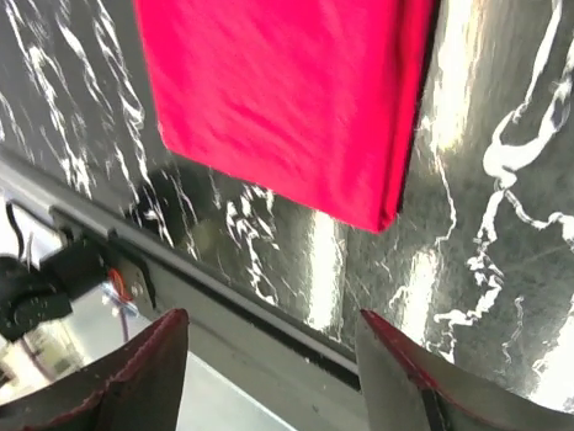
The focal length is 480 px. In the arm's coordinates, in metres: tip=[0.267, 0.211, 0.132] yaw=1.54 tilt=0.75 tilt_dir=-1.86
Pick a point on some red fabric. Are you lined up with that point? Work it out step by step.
Red fabric: at (286, 57)
Going straight down, the gripper lands at: (455, 162)
Offset right in the image ≈ -0.083 m
Offset up in the image ≈ 0.035 m
Image right, in the arm's axes = (cos(yaw), sin(yaw)) = (cos(1.54), sin(1.54)) = (0.031, 1.000)
Image up, in the arm's axes = (-sin(yaw), cos(yaw)) = (-1.000, 0.031)
Move = offset right × image right + offset up × image up = -0.083 × (0.031, 1.000) + 0.035 × (-1.000, 0.031) = (-0.038, -0.082) m
New position = tip + move = (0.267, 0.211) + (-0.038, -0.082) = (0.229, 0.129) m
Distance to move = √((-0.038)² + (-0.082)²) = 0.090 m
Lined up (within 0.02 m)? 0.090 ≥ 0.02, so no
